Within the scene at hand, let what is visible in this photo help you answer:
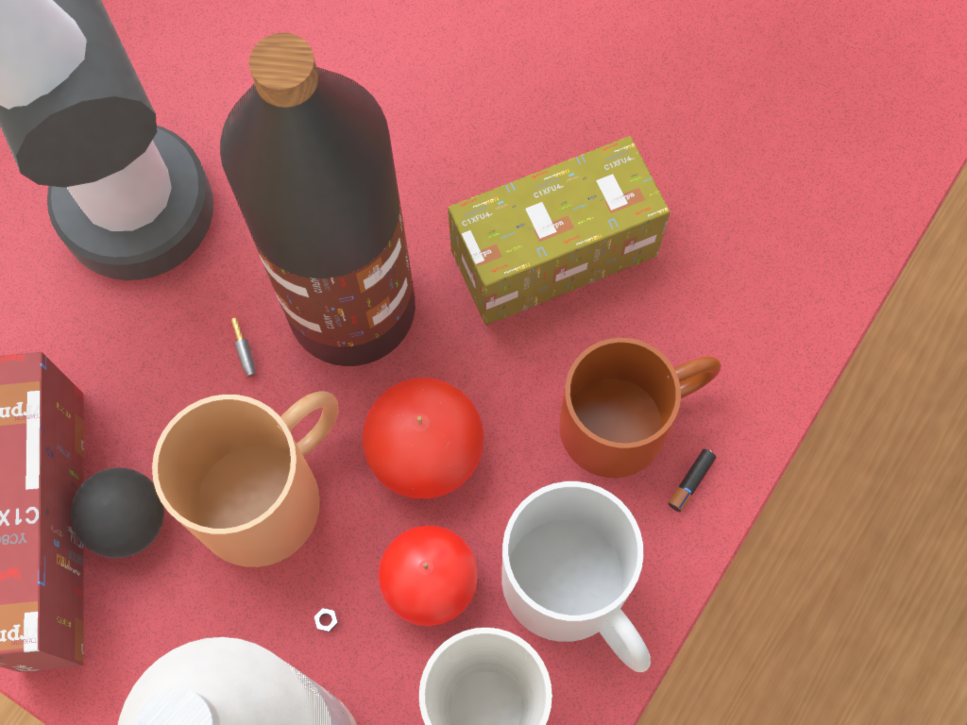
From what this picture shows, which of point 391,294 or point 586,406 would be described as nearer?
point 391,294

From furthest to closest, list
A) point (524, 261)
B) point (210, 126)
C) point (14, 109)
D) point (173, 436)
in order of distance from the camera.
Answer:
1. point (210, 126)
2. point (524, 261)
3. point (173, 436)
4. point (14, 109)

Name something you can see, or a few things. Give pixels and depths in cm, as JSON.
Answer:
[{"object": "battery", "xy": [692, 480], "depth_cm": 84.4}, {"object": "plug", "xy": [244, 351], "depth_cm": 87.6}]

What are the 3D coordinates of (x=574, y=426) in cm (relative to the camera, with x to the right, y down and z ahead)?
(5.6, 3.9, 79.6)

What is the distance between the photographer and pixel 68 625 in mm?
796

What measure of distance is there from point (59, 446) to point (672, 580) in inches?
15.53

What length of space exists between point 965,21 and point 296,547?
617 millimetres

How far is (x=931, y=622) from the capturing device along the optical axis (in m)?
1.530

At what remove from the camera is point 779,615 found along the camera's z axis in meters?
1.534

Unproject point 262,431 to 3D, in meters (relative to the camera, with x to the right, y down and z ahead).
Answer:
(-0.140, 0.044, 0.824)

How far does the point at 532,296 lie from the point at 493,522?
0.153 meters

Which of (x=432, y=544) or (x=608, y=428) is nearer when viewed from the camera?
(x=432, y=544)

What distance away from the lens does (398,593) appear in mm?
784

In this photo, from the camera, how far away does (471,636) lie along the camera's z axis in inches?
28.39

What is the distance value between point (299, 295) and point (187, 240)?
158mm

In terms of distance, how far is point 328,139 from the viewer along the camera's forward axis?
0.636 m

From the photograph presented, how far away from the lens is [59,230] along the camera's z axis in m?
0.879

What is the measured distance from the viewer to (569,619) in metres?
0.729
